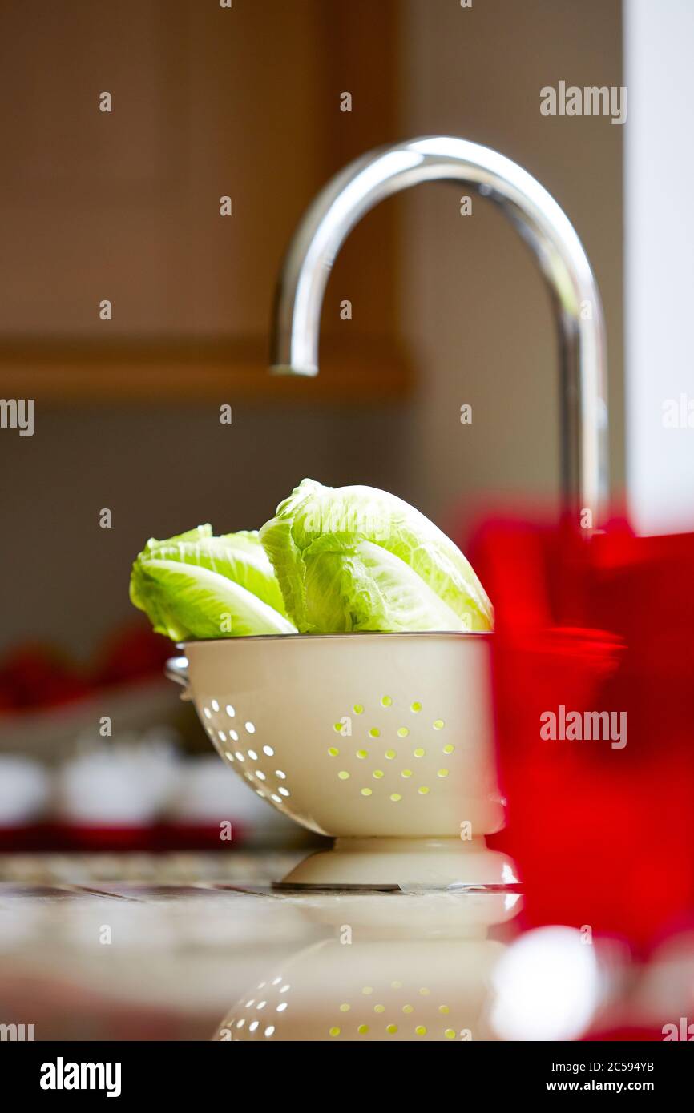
Find the real distance, not the image one, between the surface at (535, 596) and the curved faucet spout at (533, 230). In feet, please.
=> Estimated: 1.0ft.
Is it more than 3ft from the camera to the white colander at (361, 747)? Write 1 for yes and 0 for no.
=> 1
What's the distance to the surface at (363, 779) from the camera position (feet)?
=> Maybe 4.7ft.
